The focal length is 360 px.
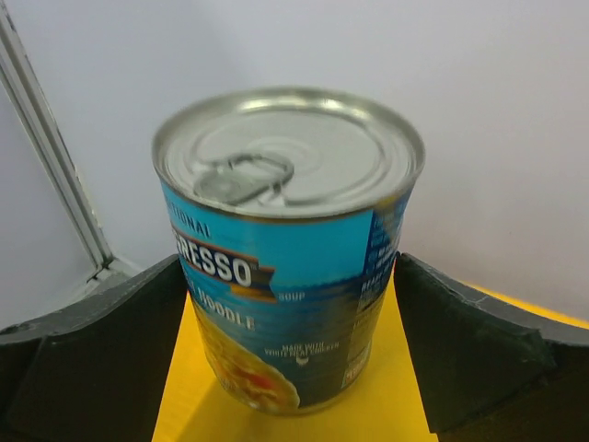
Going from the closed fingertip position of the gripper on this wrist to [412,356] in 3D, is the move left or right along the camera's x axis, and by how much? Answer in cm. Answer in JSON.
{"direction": "right", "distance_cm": 4.3}

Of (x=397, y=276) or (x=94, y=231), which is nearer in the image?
(x=397, y=276)

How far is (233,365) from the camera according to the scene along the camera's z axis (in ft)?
0.451

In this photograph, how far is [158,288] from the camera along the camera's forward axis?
0.116 meters

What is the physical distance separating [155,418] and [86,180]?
600 millimetres

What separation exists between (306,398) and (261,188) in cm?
9.5

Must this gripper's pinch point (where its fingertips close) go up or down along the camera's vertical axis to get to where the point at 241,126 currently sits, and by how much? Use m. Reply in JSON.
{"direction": "up", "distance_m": 0.050}

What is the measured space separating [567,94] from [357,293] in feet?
0.729

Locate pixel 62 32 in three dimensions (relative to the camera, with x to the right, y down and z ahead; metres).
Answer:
(-0.281, -0.229, 0.431)

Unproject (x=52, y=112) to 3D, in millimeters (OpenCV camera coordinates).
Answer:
(-368, -166, 542)

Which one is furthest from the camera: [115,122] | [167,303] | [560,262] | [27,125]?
[27,125]

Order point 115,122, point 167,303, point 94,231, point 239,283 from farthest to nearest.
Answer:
point 94,231 > point 115,122 > point 167,303 > point 239,283

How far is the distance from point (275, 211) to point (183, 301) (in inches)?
2.99

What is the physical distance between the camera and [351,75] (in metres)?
0.290

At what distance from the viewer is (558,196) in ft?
0.876

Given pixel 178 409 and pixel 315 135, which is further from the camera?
pixel 178 409

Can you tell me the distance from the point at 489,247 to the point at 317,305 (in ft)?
0.862

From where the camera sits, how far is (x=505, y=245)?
12.01 inches

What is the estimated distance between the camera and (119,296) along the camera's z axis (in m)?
0.097

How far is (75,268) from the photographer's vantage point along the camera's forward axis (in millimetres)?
693

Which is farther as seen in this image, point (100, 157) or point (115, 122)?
point (100, 157)

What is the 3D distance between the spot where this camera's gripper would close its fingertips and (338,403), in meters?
0.069

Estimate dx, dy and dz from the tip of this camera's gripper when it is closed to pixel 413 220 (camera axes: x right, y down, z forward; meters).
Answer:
(0.113, -0.018, 0.186)

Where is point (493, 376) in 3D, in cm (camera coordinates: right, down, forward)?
(4.2, 3.3, 7.5)

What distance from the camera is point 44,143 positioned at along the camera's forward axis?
1.826ft

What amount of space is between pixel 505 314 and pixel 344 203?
0.046 meters

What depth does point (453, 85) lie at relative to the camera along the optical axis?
0.258 meters
